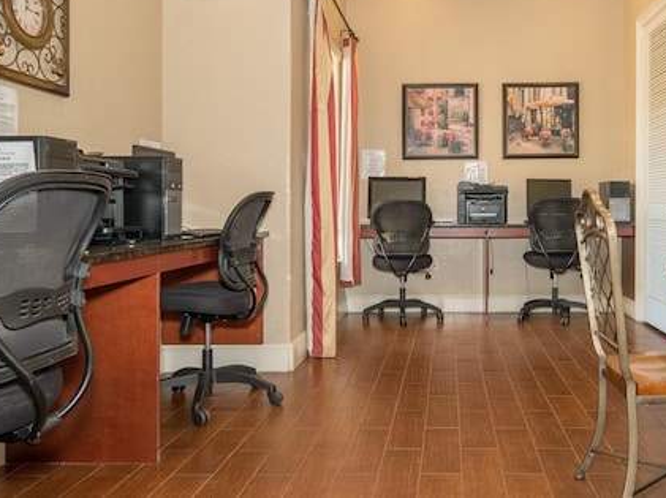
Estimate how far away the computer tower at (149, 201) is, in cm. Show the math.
Endpoints: (153, 153), (153, 239)
True size: about 35.0 cm
Size in pixels = 239 - 153 = 86 px
Focal length: about 810 px
Depth = focal length * true size / size in pixels = 810 * 35.0 / 86 = 329.7 cm
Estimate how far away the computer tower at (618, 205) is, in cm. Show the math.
Endpoints: (619, 180), (619, 224)
True size: about 35.4 cm
Size in pixels = 224 - 180 = 44 px
Depth = focal length * true size / size in pixels = 810 * 35.4 / 44 = 651.7 cm
